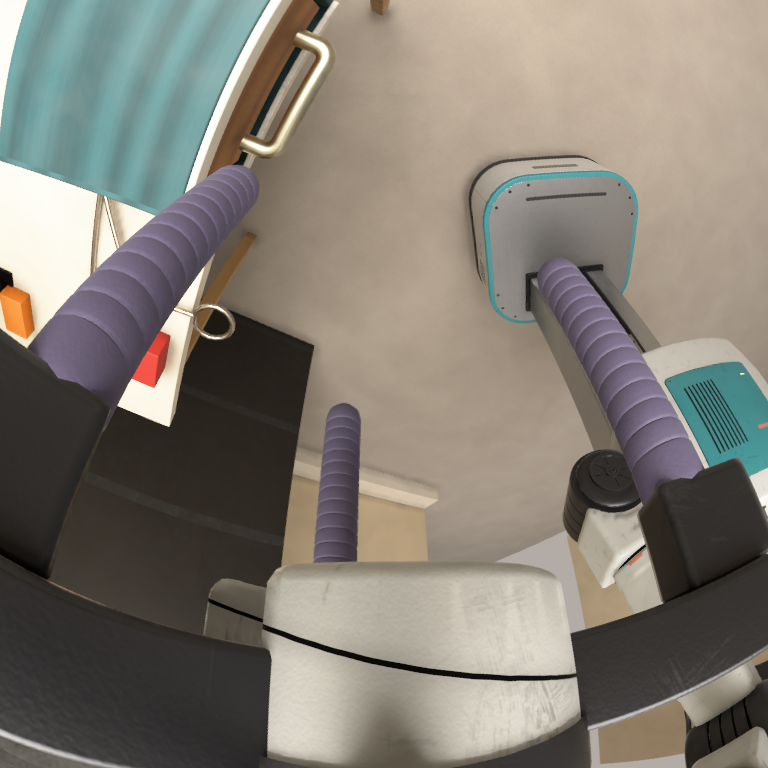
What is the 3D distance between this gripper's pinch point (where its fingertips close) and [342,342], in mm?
1412

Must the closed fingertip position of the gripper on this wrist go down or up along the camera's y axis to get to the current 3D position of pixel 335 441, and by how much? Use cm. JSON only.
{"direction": "down", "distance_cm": 5.8}

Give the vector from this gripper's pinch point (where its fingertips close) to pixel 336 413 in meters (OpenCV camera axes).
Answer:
(-0.021, 0.046, 0.033)

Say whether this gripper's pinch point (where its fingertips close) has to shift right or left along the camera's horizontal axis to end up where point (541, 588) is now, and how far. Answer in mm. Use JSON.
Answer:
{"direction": "right", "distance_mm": 23}

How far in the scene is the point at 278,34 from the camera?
0.167 m

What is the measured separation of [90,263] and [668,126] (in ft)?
5.382

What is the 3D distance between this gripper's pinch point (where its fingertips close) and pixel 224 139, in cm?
21.2

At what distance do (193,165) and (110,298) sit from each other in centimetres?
21.1

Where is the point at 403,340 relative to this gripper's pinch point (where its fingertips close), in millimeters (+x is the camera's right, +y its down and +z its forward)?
(82, -149, 1391)

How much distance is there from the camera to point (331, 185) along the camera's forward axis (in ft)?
3.439

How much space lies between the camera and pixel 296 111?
0.741 feet

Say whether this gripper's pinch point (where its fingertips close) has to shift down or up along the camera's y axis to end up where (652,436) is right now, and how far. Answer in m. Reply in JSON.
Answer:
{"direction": "down", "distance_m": 0.044}

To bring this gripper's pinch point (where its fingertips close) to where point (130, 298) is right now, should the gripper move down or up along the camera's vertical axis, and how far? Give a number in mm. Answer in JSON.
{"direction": "down", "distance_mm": 20}

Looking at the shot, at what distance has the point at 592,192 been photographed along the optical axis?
31.47 inches

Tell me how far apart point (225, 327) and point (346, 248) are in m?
0.553

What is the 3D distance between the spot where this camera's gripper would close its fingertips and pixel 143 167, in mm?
201

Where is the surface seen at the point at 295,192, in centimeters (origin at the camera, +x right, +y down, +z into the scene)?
(-28.6, -62.0, 105.9)

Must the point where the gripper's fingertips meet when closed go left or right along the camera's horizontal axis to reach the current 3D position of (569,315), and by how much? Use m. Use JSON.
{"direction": "right", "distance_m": 0.057}

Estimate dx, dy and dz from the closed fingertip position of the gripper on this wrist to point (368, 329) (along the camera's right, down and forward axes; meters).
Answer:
(-0.062, -0.189, 1.346)

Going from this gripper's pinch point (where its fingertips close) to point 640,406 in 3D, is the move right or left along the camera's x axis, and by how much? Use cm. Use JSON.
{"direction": "right", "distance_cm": 6.0}
